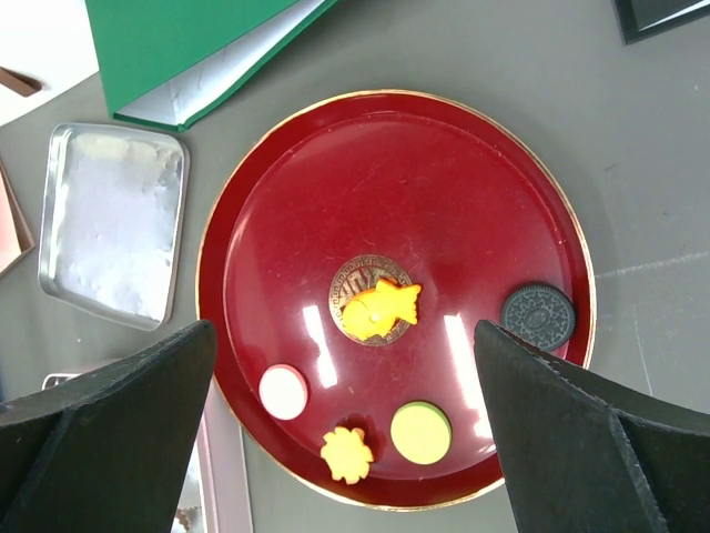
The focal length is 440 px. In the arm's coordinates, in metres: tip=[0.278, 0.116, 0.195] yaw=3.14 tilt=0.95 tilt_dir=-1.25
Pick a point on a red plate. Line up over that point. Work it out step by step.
Red plate: at (444, 189)
Where the gripper would land: (446, 300)
Offset right in the picture ≈ -0.001 m
Offset up in the picture ≈ 0.080 m
Picture right, in the arm's axes = (cos(yaw), sin(yaw)) = (cos(3.14), sin(3.14)) = (-1.000, 0.002)
Picture up, in the arm's axes = (-sin(yaw), cos(yaw)) = (-0.002, -1.000)
Move = offset right × picture right + offset up × picture up = -0.001 × (-1.000, 0.002) + 0.080 × (-0.002, -1.000) = (0.001, -0.080) m
Target = tip + move = (0.278, 0.116) + (0.001, -0.080) = (0.279, 0.036) m
Length of the move = √(0.001² + (-0.080)²) = 0.080 m
Lined up before moving (within 0.02 m)? 0.080 ≥ 0.02, so no
